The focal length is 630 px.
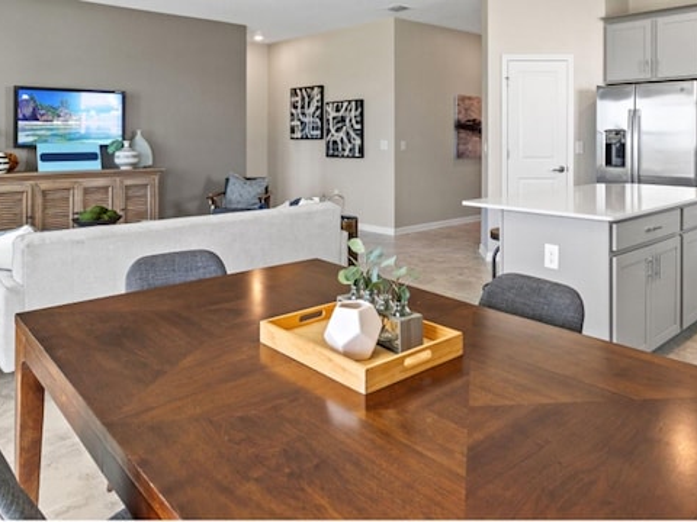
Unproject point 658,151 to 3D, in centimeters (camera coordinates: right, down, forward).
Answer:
(273, -96, 551)

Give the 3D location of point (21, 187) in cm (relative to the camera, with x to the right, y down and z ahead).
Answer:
(-315, -71, 619)

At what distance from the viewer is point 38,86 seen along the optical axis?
6.59 m

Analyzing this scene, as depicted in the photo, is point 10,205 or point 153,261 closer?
point 153,261

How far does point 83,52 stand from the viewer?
6.85 m

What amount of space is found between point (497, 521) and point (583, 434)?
30 centimetres

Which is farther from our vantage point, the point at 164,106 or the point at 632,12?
the point at 164,106

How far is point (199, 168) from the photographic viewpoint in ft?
25.8

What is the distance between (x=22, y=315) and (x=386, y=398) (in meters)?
1.16

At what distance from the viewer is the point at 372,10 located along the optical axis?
24.5 feet

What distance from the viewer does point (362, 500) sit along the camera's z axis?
0.86m

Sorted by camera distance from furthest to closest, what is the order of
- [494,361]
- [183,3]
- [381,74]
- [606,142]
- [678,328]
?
[381,74] → [183,3] → [606,142] → [678,328] → [494,361]

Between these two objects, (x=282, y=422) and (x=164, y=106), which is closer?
(x=282, y=422)

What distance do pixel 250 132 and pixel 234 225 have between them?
647 centimetres

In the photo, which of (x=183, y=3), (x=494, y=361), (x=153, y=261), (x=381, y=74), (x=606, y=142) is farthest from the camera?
(x=381, y=74)

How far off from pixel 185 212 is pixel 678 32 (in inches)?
221

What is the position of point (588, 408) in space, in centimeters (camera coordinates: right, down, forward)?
(43, 26, 113)

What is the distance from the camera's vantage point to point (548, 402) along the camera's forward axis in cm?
116

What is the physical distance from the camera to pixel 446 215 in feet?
29.3

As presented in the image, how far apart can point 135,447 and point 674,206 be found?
323 centimetres

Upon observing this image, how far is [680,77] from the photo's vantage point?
5475mm

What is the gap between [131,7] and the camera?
278 inches

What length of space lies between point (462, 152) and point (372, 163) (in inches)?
56.6
